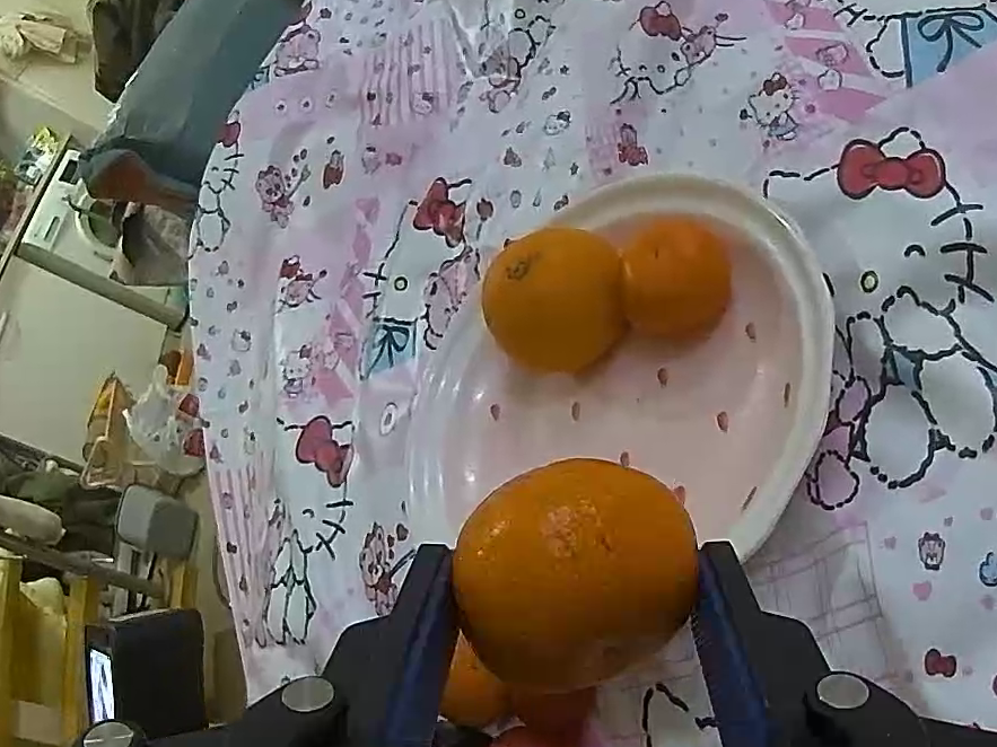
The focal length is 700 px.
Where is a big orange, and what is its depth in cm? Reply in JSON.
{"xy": [575, 564], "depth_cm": 10.3}
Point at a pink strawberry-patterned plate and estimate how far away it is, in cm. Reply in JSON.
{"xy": [725, 416], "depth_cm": 25.1}
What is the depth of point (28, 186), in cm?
214.4
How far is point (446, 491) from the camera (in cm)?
30.5
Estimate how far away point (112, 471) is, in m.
1.808
